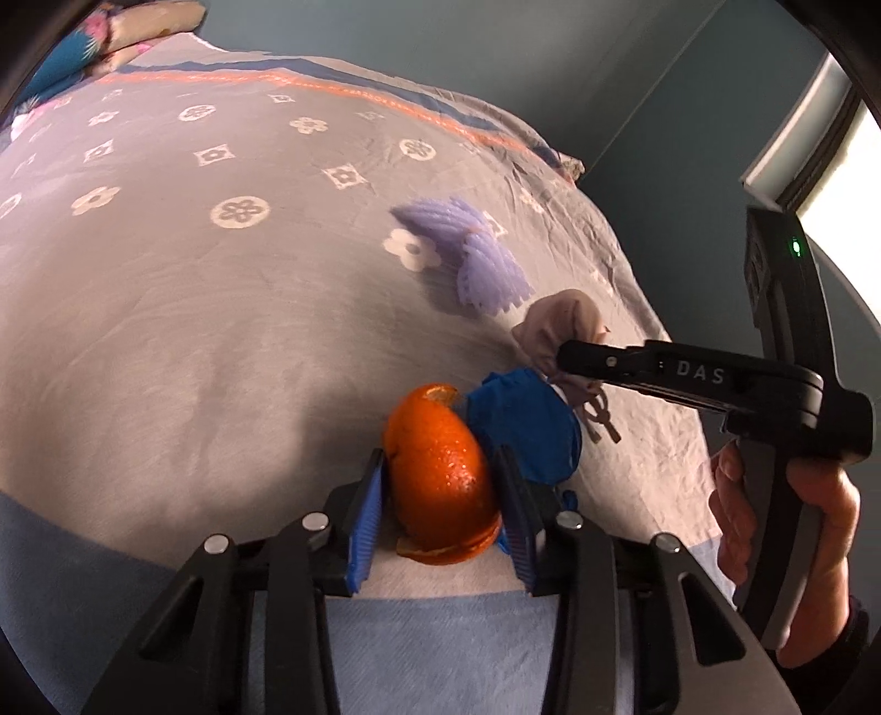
Operator: Relative to the camera, where is the orange peel? Axes are x right, y down, z forward; units are inches.
Robot: (0.0, 1.3, 4.0)
